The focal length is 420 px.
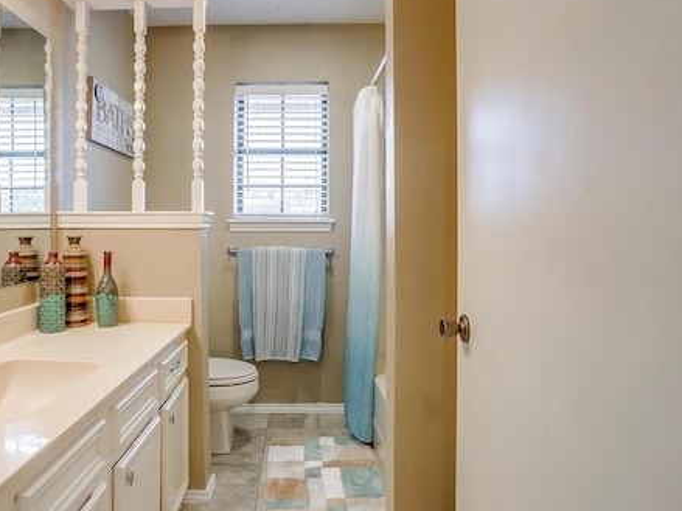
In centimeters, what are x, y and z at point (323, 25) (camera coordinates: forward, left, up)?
(264, 12, 149)

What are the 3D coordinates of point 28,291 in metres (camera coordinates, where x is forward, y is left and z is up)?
(1.47, 1.19, -0.14)

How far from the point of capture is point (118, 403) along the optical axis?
1022mm

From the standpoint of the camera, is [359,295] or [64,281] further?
[359,295]

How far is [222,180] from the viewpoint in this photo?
2642mm

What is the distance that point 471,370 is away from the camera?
92cm

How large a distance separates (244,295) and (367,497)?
4.20 ft

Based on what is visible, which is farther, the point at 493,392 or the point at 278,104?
the point at 278,104

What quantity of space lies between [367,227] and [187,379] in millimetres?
1222

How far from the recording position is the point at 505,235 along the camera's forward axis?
2.48ft

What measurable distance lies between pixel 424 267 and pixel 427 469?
1.71 ft

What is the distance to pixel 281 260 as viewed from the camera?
261 cm

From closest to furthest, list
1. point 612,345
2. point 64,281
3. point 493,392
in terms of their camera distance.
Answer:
point 612,345
point 493,392
point 64,281

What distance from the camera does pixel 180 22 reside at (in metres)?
2.48

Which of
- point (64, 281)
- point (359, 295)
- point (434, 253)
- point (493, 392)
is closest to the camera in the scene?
point (493, 392)

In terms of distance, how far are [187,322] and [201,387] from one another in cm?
29

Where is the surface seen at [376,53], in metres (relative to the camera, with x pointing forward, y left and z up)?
(2.68, -0.22, 1.31)

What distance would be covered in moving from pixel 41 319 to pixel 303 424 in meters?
1.68

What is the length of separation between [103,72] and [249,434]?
2.17 m

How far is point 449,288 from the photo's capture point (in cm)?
112

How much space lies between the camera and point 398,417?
1123 millimetres

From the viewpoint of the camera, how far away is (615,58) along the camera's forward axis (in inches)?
19.0
